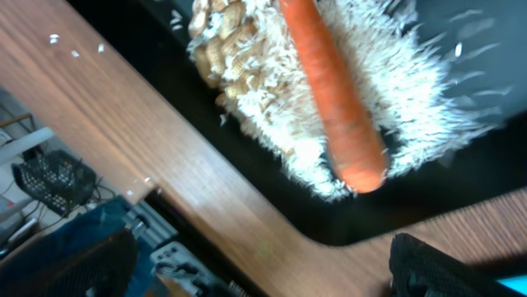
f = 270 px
<question>To center the shallow black tray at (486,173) on the gripper's axis, what sideways and vertical motion is required, in cm? No need to be exact. Just the number. Positive means right and up.</question>
<answer>(11, 0)</answer>
<question>Going 6 cm along the direction the fingers point: short of the shallow black tray still? Return a boolean.</question>
<answer>False</answer>
